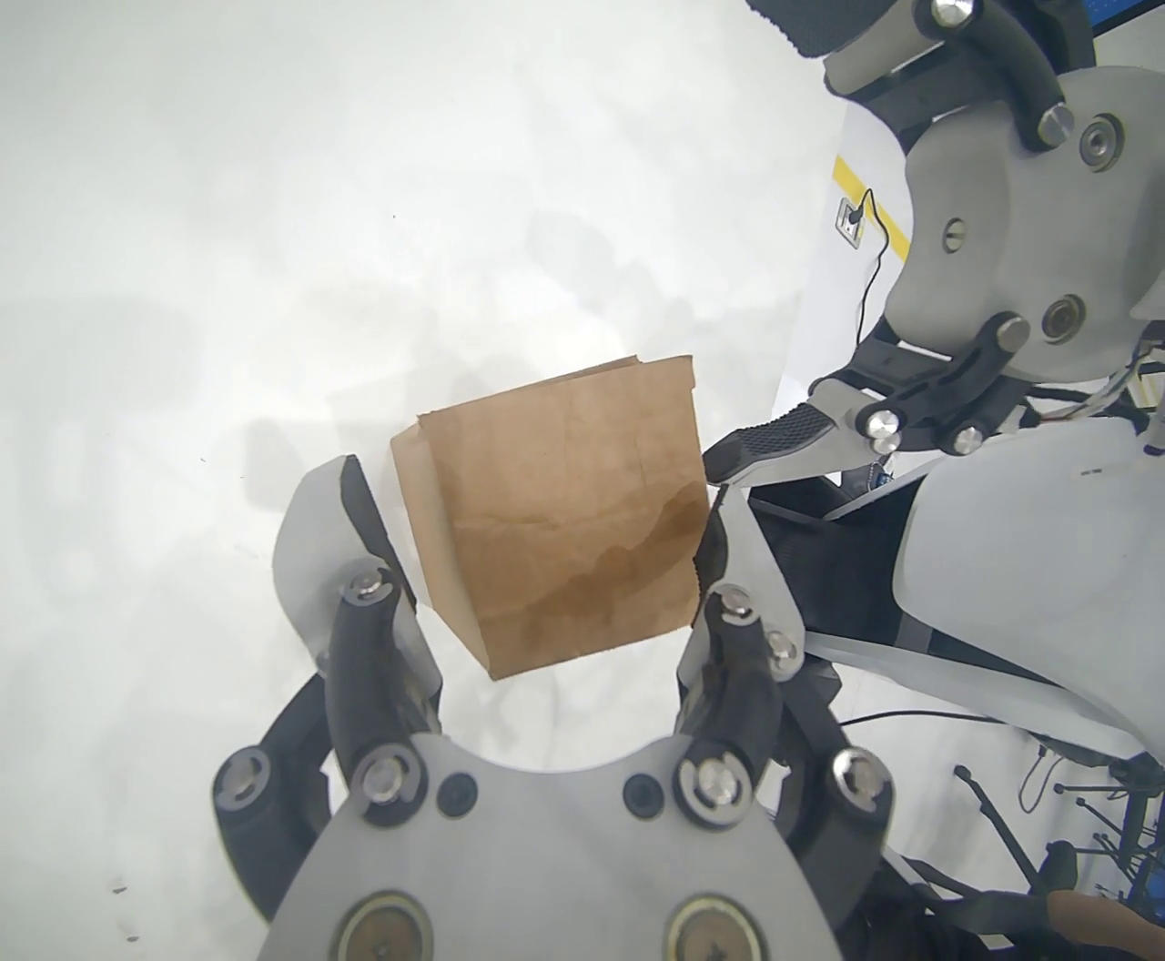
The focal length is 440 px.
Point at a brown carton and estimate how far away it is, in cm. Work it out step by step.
Location: (565, 526)
Edges: (534, 383), (606, 649)
Span in the image = sqrt((606 - 534)^2 + (649 - 383)^2) = 276 px
Actual span ≈ 8.2 cm
Depth = focal length * actual span / span in the image = 440 * 8.2 / 276 = 13.1 cm
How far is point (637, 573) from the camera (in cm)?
13.2
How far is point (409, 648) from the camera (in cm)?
7.9
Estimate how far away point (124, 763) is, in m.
0.145
